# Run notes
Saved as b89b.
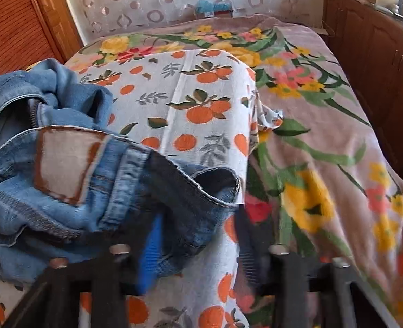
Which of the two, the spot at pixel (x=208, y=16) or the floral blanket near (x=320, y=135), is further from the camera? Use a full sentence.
When the spot at pixel (x=208, y=16) and the floral blanket near (x=320, y=135) are compared by camera distance, the farther is the spot at pixel (x=208, y=16).
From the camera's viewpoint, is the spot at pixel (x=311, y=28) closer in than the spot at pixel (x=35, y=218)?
no
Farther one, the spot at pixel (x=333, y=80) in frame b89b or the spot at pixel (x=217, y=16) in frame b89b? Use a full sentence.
Comparing the spot at pixel (x=217, y=16) in frame b89b and the spot at pixel (x=333, y=80) in frame b89b, the more distant object is the spot at pixel (x=217, y=16) in frame b89b.
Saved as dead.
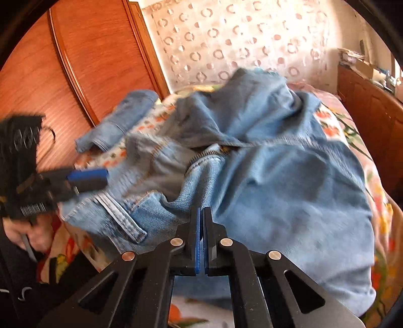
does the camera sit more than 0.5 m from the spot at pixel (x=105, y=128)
no
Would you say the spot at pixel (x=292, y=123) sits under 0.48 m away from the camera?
yes
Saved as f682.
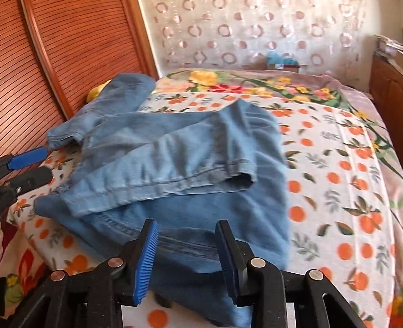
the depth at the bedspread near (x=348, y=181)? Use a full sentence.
Looking through the camera, the bedspread near (x=348, y=181) is about 0.247 m away.
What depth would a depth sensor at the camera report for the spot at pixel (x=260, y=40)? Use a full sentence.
Along the camera's viewing axis, the spot at pixel (x=260, y=40) is 1.660 m out.
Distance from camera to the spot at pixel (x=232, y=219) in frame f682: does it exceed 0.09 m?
yes
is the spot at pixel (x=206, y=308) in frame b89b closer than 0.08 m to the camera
no
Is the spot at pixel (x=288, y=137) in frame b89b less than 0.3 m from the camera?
no
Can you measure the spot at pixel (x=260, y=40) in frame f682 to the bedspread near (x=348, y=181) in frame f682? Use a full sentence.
The estimated distance from the bedspread near (x=348, y=181) in frame f682 to the spot at pixel (x=260, y=40) in frame f682 is 1.930 m.
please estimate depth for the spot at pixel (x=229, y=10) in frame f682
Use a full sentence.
The range from the camera to the spot at pixel (x=229, y=10) in frame f682 is 1.529 m.
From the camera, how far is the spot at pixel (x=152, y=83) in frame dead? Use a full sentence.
The depth of the spot at pixel (x=152, y=83) in frame dead is 1.155 m.
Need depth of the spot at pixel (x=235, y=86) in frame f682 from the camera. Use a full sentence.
From the lens, the spot at pixel (x=235, y=86) in frame f682 is about 1.167 m away.
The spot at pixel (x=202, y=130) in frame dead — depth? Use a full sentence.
The camera sees the spot at pixel (x=202, y=130) in frame dead at a depth of 0.264 m.
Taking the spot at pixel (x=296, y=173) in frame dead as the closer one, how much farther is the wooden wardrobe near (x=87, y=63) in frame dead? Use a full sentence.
The difference in camera distance, the wooden wardrobe near (x=87, y=63) in frame dead minus the spot at pixel (x=296, y=173) in frame dead, is 0.428 m.
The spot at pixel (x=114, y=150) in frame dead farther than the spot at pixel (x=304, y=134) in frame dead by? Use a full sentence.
Along the optical axis, the spot at pixel (x=114, y=150) in frame dead is offset behind the spot at pixel (x=304, y=134) in frame dead by 0.164 m.
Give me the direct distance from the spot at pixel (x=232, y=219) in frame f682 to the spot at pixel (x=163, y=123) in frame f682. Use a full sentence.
The Euclidean distance from the spot at pixel (x=232, y=219) in frame f682 to the spot at pixel (x=163, y=123) in frame f682 measures 0.220 m.
